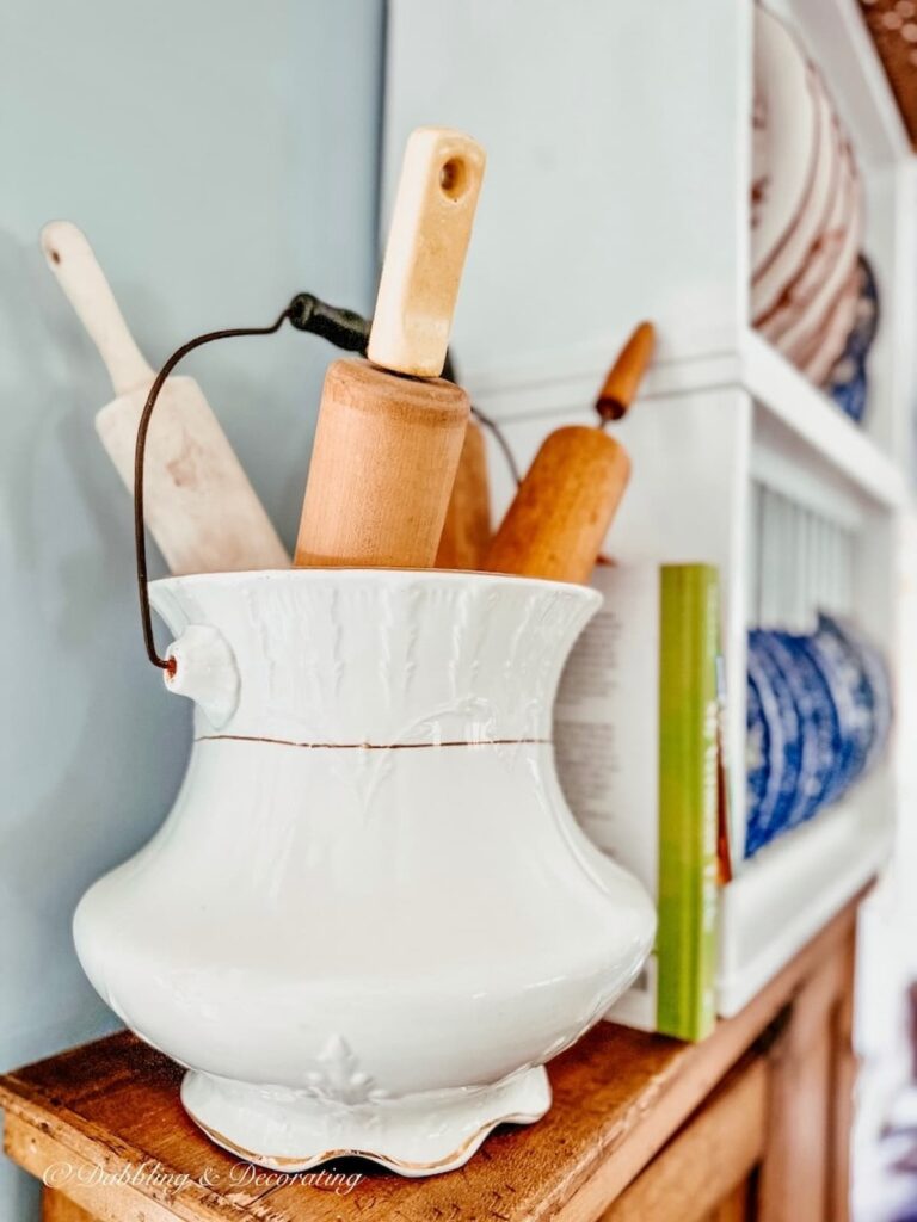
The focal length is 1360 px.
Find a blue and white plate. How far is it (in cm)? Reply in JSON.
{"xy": [777, 740], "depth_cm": 97.2}
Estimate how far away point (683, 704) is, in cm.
80.0
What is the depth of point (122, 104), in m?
0.782
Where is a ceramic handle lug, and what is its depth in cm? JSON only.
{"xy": [204, 672], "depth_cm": 63.9}
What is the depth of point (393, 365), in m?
0.615
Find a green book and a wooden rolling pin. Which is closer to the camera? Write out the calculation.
Green book: pixel (654, 772), depth: about 81.1 cm
Wooden rolling pin: pixel (400, 382), depth: about 61.7 cm
Comparison: 61.7 < 81.1
Closer to the camera: wooden rolling pin
